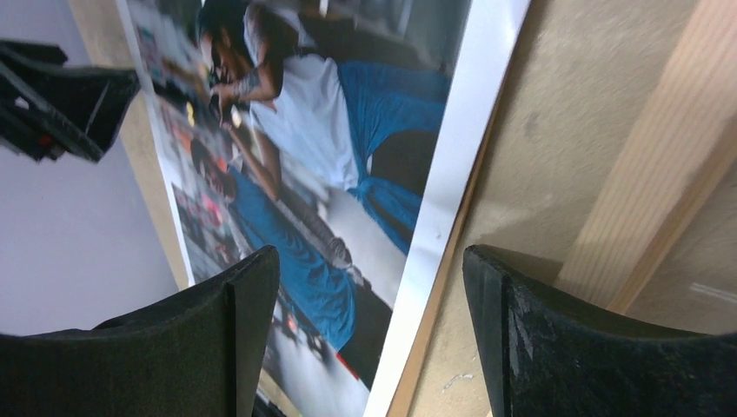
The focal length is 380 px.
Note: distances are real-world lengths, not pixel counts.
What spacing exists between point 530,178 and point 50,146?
315 millimetres

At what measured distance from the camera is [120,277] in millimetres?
524

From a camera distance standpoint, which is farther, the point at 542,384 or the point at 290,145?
the point at 290,145

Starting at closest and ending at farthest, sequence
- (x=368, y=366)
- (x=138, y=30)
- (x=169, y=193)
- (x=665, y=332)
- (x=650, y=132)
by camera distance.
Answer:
(x=665, y=332)
(x=650, y=132)
(x=368, y=366)
(x=138, y=30)
(x=169, y=193)

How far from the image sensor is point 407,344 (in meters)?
0.201

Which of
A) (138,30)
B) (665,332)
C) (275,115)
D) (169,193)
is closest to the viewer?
(665,332)

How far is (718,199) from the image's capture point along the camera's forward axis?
9.1 centimetres

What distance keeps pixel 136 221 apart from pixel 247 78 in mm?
414

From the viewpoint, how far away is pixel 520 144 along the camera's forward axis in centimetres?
11.9

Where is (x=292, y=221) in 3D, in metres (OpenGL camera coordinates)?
(-0.051, -0.004, -0.231)

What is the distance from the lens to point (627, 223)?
0.351 feet

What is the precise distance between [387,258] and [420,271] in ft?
0.063

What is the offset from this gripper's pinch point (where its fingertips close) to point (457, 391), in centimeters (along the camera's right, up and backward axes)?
(4.3, -7.5, -4.1)

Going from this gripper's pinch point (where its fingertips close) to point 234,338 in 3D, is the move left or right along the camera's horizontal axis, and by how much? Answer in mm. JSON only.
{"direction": "left", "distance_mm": 37}

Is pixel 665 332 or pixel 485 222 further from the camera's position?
pixel 485 222

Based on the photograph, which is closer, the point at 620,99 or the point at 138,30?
the point at 620,99

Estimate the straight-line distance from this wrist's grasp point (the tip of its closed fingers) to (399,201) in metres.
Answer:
0.027

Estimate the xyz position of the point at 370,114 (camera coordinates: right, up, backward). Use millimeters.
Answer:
(-2, 41, -153)

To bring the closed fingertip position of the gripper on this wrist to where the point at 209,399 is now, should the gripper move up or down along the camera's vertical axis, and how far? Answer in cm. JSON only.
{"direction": "down", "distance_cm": 2.8}

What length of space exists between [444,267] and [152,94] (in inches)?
11.03

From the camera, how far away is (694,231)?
97 mm

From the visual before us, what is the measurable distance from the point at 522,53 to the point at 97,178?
20.68 inches

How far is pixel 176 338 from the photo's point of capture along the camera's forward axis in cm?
7.3

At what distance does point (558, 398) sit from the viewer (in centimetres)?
7.5

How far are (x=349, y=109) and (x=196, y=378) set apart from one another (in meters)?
0.116

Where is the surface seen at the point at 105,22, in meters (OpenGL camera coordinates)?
(-0.225, 0.161, -0.311)

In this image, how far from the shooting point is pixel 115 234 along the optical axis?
49.9 cm
